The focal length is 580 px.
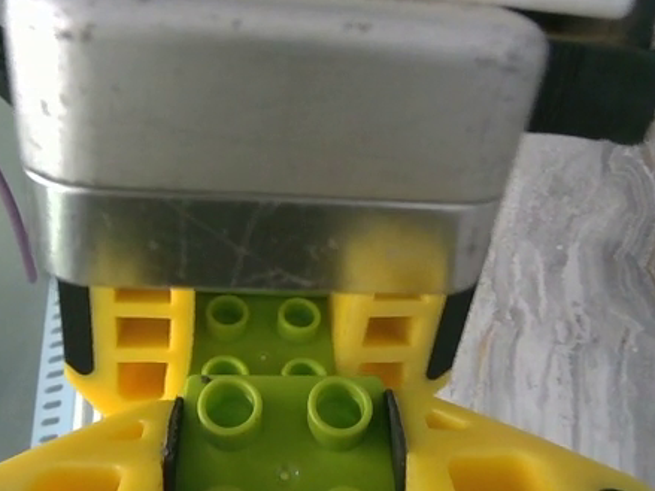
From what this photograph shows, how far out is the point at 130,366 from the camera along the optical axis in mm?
118

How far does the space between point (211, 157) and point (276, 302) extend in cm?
8.7

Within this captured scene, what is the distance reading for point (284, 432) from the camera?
0.086 m

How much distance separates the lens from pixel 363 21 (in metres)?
0.041

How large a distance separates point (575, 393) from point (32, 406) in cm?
35.0

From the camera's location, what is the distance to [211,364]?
118mm

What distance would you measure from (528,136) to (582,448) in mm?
149

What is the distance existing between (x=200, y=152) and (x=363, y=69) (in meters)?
0.013

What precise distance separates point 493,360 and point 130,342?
202 millimetres

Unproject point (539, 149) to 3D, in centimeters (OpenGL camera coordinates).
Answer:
(10.6, 4.9, -30.1)

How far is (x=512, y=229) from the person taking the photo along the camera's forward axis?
0.964ft

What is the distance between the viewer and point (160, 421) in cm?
8.2

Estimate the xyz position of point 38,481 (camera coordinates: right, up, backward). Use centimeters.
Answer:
(-3.4, -2.8, -6.8)

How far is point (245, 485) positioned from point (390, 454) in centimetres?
2.0

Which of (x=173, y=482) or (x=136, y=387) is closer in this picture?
(x=173, y=482)

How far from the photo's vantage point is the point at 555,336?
0.269 m

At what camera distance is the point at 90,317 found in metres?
0.109

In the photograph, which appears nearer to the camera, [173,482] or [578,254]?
[173,482]

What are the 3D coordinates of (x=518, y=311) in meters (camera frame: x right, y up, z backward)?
(0.088, -0.030, -0.280)

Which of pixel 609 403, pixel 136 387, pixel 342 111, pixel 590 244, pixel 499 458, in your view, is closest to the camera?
pixel 342 111

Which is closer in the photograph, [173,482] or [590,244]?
[173,482]

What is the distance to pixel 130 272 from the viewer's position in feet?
0.159

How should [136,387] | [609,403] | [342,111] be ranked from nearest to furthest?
[342,111] < [136,387] < [609,403]
